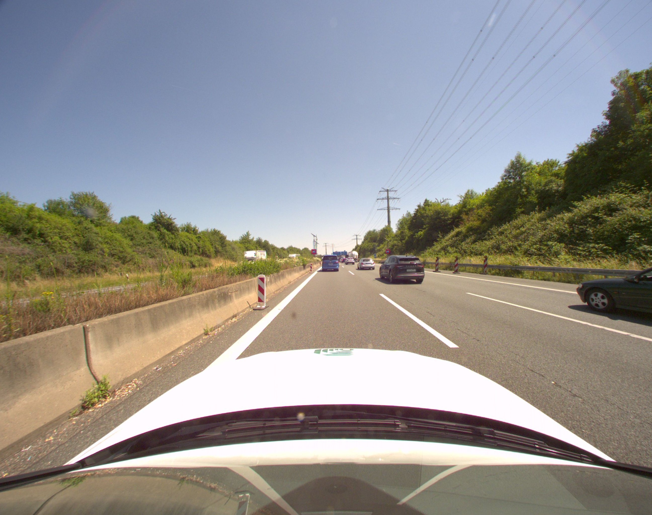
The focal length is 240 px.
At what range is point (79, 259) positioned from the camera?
81.1 feet

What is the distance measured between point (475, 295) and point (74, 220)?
3841 cm

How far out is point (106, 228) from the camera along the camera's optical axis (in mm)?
31496

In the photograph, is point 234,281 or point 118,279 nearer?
point 234,281

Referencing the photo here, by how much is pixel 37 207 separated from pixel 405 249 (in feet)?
189

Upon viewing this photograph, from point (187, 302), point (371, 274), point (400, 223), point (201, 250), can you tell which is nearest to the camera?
point (187, 302)

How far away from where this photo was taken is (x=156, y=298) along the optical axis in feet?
13.7

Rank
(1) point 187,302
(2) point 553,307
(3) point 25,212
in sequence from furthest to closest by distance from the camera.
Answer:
(3) point 25,212
(2) point 553,307
(1) point 187,302

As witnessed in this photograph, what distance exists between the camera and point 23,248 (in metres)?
20.7

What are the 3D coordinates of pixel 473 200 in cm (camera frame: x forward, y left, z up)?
(4079, -2387, 925)

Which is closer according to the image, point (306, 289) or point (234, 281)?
point (234, 281)

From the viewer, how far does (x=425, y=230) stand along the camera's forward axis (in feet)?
156

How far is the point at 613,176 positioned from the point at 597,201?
6804mm

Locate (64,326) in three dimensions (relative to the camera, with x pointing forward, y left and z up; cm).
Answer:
(259, 283, -74)

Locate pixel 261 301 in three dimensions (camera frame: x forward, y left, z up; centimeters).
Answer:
(761, 214, -140)

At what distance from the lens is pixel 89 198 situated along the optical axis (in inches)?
1221

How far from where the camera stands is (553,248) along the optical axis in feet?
58.1

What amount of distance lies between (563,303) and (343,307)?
6720 mm

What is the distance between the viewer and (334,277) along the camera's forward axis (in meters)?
18.3

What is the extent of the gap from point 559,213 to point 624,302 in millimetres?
22083

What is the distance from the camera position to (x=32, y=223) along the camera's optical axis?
884 inches

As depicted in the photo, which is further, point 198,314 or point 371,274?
point 371,274

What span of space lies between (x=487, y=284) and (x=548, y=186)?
850 inches
